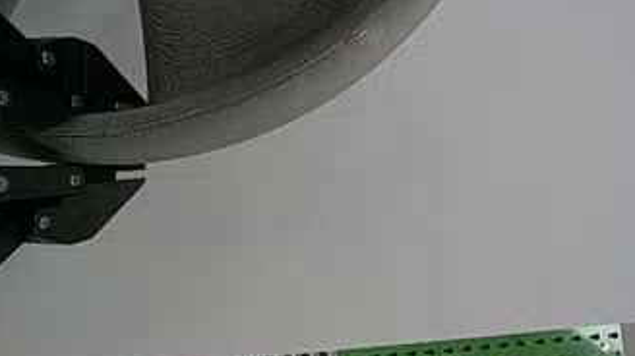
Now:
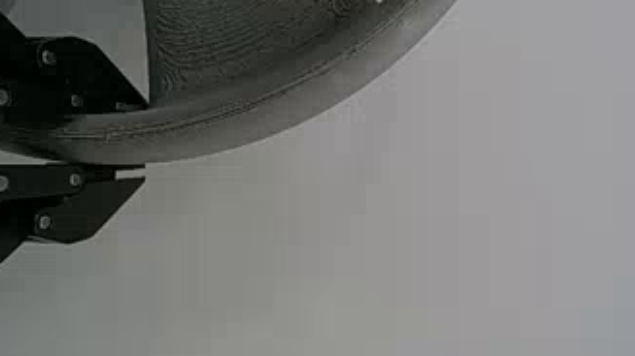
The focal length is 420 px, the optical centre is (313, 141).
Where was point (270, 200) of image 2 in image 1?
[243, 181]
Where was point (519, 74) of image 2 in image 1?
[454, 97]
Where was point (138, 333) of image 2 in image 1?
[128, 279]
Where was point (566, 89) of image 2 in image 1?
[489, 113]
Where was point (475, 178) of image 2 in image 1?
[409, 178]
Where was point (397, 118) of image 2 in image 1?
[352, 124]
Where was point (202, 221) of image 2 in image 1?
[186, 193]
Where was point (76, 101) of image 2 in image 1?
on the gripper
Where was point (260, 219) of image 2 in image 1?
[234, 196]
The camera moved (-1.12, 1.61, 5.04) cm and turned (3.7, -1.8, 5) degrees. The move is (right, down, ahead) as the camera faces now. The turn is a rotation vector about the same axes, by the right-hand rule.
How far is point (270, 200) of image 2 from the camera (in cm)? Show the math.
Same point in image 1: (243, 181)
Lens distortion: small
Without the rotation = (243, 181) rotated by (-3.7, 1.8, -5) degrees = (261, 214)
Disparity in y = 214 - 200 = 14 px
Pixels from centre = 214 - 141 = 73 px
Depth = (focal length * move down - pixels from centre * move ahead) / disparity = (420 * 1.61 - 73 * 5.04) / 14 = (676.2 - 367.92) / 14 = 308.28 / 14 = 22.0 cm
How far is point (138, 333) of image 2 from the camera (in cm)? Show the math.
Same point in image 1: (128, 279)
Lens distortion: small
Without the rotation = (128, 279) rotated by (-3.7, 1.8, -5) degrees = (153, 323)
Disparity in x = 153 - 138 = 15 px
Pixels from centre = 153 - 313 = -160 px
Depth = (focal length * move right - pixels from centre * move ahead) / disparity = (420 * (-1.12) - (-160) * 5.04) / 15 = (-470.4 - (-806.4)) / 15 = 336 / 15 = 22.4 cm
